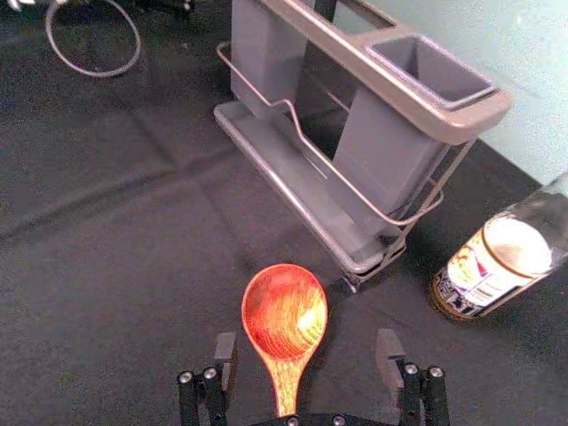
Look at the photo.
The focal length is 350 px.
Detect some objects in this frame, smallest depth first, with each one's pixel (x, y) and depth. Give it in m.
- glass bottle: [524, 243]; 0.210 m
- wooden spoon: [284, 311]; 0.255 m
- white ring: [124, 68]; 0.371 m

